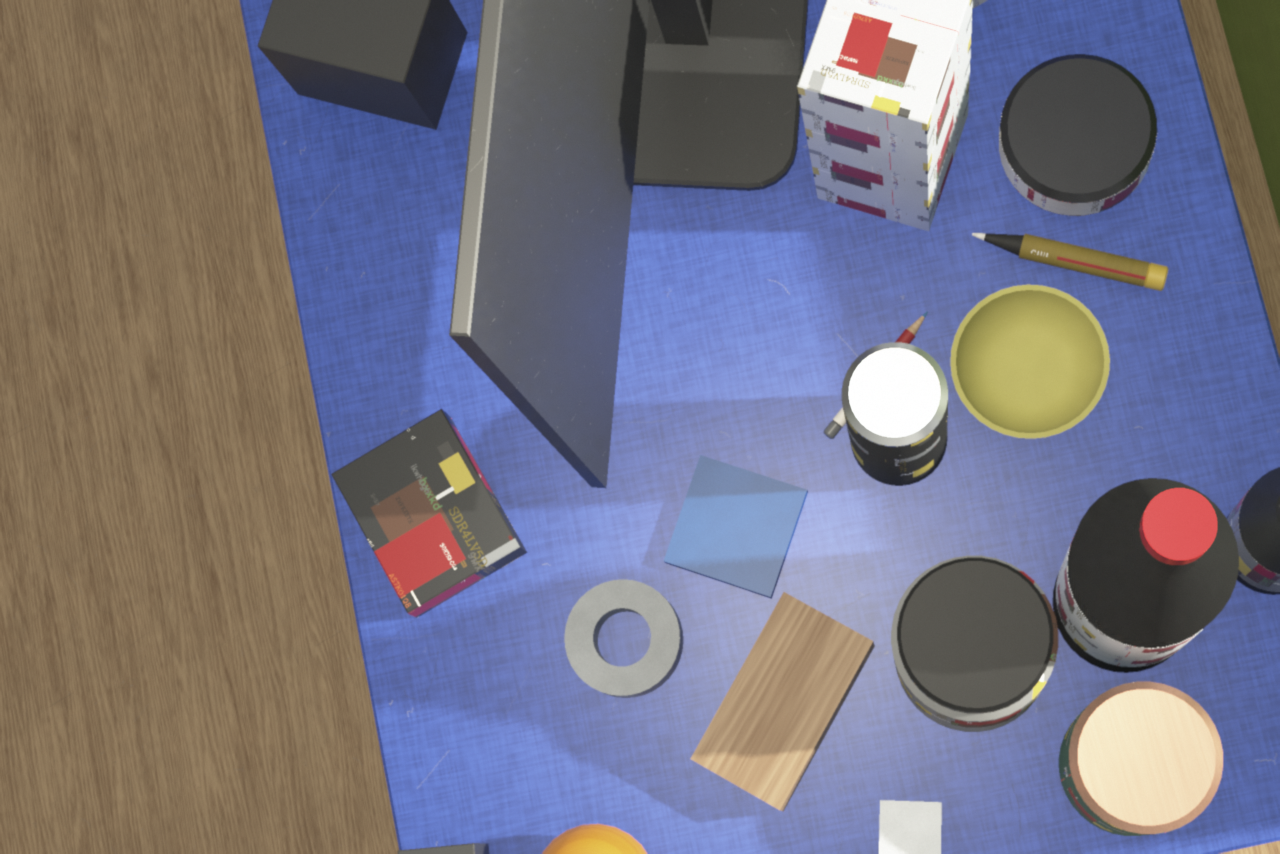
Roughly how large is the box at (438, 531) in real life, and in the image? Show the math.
Physical size ≈ 9.4 cm
Edge pixels: (387, 441), (469, 586)
Size in the image = √((469 - 387)² + (586 - 441)²) = 167 px
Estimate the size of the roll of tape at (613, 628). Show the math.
Physical size ≈ 6.4 cm
Edge pixels: (582, 597), (665, 680)
Size in the image = √((665 - 582)² + (680 - 597)²) = 117 px
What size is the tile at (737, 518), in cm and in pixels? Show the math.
Physical size ≈ 6.3 cm
Edge pixels: (717, 580), (753, 472)
Size in the image = √((753 - 717)² + (580 - 472)²) = 114 px
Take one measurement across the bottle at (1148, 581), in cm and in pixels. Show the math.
Physical size ≈ 7.3 cm
Edge pixels: (1083, 516), (1198, 631)
Size in the image = √((1198 - 1083)² + (631 - 516)²) = 163 px
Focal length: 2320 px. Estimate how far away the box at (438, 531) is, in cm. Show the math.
Distance = focal length · physical size / size in the image = 2320 · 9.4 / 167 = 130.6 cm
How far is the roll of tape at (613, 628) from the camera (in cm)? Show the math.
Distance = focal length · physical size / size in the image = 2320 · 6.4 / 117 = 126.9 cm
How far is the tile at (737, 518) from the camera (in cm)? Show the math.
Distance = focal length · physical size / size in the image = 2320 · 6.3 / 114 = 128.2 cm
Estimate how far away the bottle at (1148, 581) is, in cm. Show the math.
Distance = focal length · physical size / size in the image = 2320 · 7.3 / 163 = 103.9 cm
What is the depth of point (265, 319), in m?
2.325
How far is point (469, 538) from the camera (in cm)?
128.0
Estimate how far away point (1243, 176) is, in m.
2.227
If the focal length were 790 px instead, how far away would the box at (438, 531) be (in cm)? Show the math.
Distance = focal length · physical size / size in the image = 790 · 9.4 / 167 = 44.5 cm
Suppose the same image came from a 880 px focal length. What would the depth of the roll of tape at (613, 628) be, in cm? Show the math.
Distance = focal length · physical size / size in the image = 880 · 6.4 / 117 = 48.1 cm
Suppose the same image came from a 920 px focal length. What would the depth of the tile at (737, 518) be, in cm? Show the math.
Distance = focal length · physical size / size in the image = 920 · 6.3 / 114 = 50.8 cm
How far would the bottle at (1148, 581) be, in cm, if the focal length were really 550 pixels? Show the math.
Distance = focal length · physical size / size in the image = 550 · 7.3 / 163 = 24.6 cm
